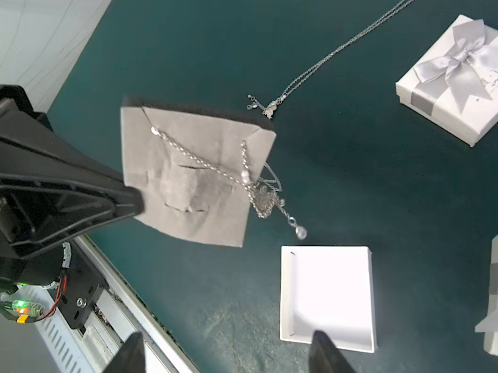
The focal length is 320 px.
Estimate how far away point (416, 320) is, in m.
0.24
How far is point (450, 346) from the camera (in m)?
0.23
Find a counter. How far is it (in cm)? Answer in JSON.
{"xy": [443, 199], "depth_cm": 26.1}
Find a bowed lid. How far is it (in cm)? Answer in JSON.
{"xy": [472, 77], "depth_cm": 24.8}
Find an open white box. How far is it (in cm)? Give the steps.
Location: (329, 291)
Opposite edges: (280, 299), (373, 299)
Apparent size = 373 - 280 = 93 px
Physical size ≈ 7.5 cm
Depth = focal length × physical size / apparent size = 320 × 7.5 / 93 = 25.8 cm
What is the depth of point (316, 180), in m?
0.32
